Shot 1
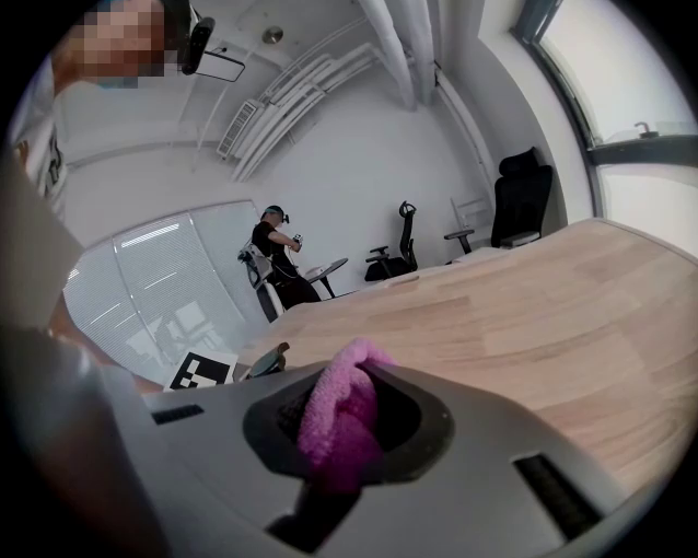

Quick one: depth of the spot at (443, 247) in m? approximately 1.78 metres
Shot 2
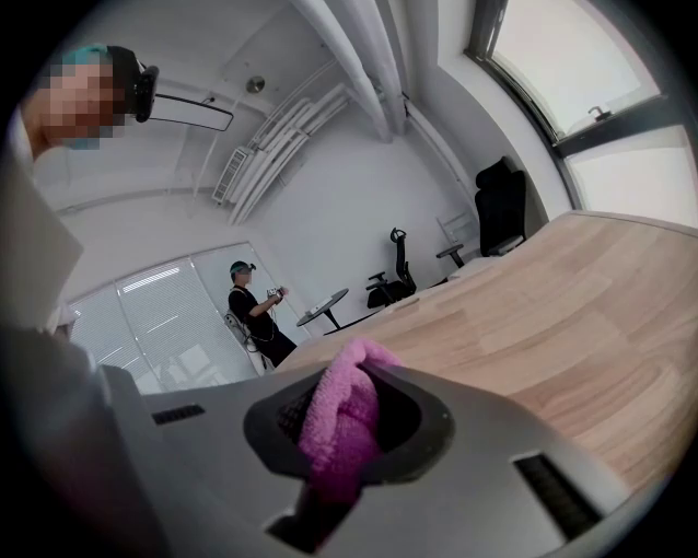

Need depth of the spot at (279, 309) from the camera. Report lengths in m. approximately 2.59 metres
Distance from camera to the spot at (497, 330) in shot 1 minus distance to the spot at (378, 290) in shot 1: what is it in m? approximately -0.36 metres
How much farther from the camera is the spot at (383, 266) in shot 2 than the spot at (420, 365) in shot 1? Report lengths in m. 1.96 metres
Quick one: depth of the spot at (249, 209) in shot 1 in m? approximately 2.38 metres
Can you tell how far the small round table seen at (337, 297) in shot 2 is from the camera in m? approximately 1.79 metres
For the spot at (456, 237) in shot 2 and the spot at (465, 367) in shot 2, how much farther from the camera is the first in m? approximately 1.49 metres
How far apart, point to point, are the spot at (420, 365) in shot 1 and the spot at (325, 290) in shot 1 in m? approximately 2.71 metres
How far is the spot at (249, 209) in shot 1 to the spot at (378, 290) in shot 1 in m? approximately 2.79 metres
